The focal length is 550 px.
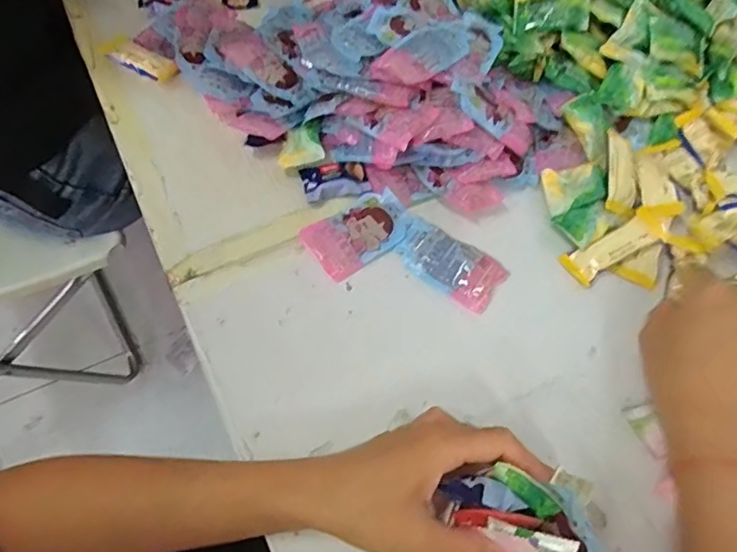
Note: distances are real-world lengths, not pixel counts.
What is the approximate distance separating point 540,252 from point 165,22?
423 mm

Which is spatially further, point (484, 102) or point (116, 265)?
point (116, 265)

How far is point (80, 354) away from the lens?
1.160m

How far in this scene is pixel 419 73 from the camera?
1.490ft

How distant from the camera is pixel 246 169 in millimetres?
480

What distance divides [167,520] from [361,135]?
0.318 m

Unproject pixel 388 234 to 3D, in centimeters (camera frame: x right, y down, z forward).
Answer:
(1.7, -3.3, 44.9)

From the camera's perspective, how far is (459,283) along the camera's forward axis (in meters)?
0.432

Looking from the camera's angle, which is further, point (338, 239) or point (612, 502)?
point (338, 239)

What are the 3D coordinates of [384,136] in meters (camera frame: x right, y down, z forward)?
(0.013, -0.113, 0.451)

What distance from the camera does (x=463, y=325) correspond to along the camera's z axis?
42.0cm

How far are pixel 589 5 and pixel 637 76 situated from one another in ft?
0.265

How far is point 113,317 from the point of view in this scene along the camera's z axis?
115.0cm

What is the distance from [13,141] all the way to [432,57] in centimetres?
56.1

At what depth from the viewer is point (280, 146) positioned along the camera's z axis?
0.489 metres

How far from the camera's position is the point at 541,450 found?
0.380 metres

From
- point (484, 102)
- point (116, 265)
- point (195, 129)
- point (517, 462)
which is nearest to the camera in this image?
point (517, 462)

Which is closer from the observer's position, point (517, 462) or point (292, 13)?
point (517, 462)

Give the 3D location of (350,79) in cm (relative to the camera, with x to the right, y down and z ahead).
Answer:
(-1.5, -16.5, 46.3)

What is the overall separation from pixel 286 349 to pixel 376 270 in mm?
94

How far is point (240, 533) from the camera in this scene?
13.15 inches

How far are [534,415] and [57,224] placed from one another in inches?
27.05

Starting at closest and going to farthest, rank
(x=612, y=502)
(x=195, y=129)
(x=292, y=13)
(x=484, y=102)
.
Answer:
(x=612, y=502)
(x=484, y=102)
(x=195, y=129)
(x=292, y=13)
